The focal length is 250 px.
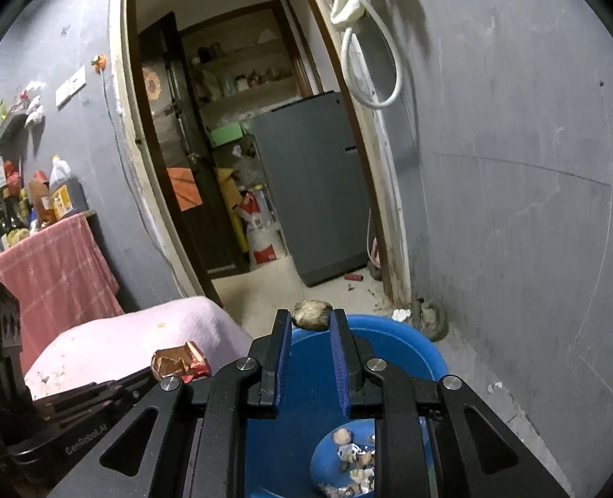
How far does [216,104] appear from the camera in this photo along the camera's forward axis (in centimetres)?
162.1

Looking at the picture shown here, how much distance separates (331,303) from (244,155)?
111.5 cm

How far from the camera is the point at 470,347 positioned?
0.625 m

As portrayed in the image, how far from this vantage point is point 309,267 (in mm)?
1203

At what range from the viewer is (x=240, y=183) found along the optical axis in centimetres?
163.1

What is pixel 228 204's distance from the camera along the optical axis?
5.163 feet

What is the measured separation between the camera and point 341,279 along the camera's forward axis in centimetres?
124.0

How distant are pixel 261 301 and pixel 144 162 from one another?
2.919ft

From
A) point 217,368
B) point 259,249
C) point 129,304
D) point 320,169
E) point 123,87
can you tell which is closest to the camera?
point 217,368

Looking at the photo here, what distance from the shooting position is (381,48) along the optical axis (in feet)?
1.766

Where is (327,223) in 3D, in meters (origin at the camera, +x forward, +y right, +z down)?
(1.127, 0.095, -0.117)

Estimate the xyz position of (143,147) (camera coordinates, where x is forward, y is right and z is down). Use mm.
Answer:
(614, -514, -323)

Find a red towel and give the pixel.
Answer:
[54, 266]

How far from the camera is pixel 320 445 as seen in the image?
378 mm

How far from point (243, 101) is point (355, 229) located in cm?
137.2

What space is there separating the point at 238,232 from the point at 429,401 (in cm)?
165.0

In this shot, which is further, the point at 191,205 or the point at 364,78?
the point at 191,205
